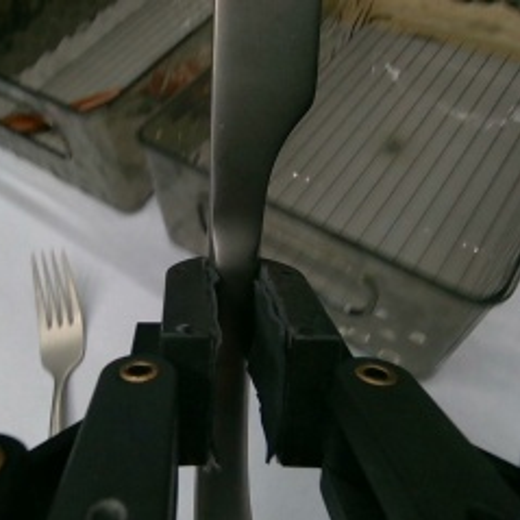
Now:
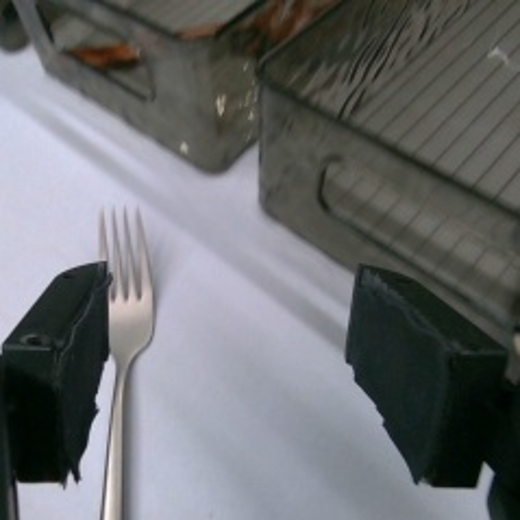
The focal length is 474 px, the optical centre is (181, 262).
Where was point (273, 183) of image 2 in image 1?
[175, 220]
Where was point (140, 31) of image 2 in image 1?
[49, 105]
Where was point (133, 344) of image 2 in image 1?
[68, 362]
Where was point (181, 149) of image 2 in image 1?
[100, 195]
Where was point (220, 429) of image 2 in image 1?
hidden
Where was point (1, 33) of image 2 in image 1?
out of view
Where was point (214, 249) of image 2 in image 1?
[133, 275]
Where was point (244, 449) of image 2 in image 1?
hidden
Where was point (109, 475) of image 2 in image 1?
hidden
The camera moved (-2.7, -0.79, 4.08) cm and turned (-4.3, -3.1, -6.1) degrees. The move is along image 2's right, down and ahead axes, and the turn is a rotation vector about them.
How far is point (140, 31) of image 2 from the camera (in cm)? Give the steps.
In image 1: (49, 105)
Lens distortion: small
With the camera's turn undone = (49, 105) rotated by (4.3, 3.1, 6.1) degrees = (92, 55)
Shift in x = 92 - 140 = -48 px
Pixels from centre = 92 - 181 = -89 px
Depth = (focal length * move right - pixels from centre * move ahead) / shift = (474 * (-2.7) - (-89) * 4.08) / (-48) = (-1279.8 - (-363.12)) / (-48) = -916.68 / (-48) = 19.1 cm
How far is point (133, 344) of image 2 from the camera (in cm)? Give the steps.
In image 1: (68, 362)
Lens distortion: small
With the camera's turn undone = (68, 362) rotated by (4.3, 3.1, 6.1) degrees = (88, 314)
Shift in x = 88 - 133 = -45 px
Pixels from centre = 88 - 181 = -93 px
Depth = (focal length * move right - pixels from centre * move ahead) / shift = (474 * (-2.7) - (-93) * 4.08) / (-45) = (-1279.8 - (-379.44)) / (-45) = -900.36 / (-45) = 20.0 cm
